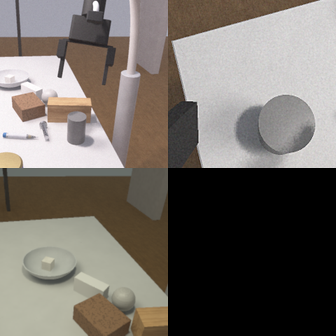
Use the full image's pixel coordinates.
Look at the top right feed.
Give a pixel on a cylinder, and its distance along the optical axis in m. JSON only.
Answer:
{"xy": [286, 124], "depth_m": 0.239}

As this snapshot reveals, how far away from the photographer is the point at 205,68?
0.33 meters

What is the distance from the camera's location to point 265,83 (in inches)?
12.90

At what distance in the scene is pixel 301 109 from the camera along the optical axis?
0.24m

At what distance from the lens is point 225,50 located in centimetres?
34.0

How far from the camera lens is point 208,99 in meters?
0.32
